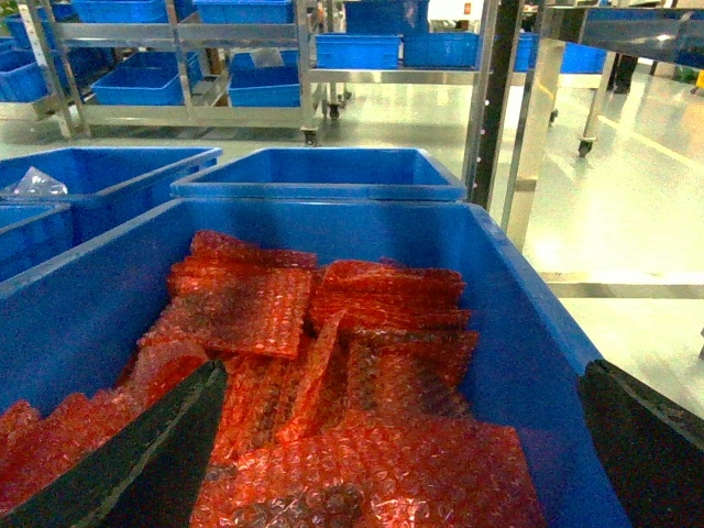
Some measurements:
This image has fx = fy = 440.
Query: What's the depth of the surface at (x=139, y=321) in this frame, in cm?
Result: 40.0 centimeters
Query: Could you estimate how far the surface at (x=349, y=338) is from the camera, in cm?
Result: 38.9 centimeters
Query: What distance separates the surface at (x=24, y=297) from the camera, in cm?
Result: 28.1 centimeters
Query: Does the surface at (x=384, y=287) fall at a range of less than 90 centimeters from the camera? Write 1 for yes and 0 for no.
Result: 1
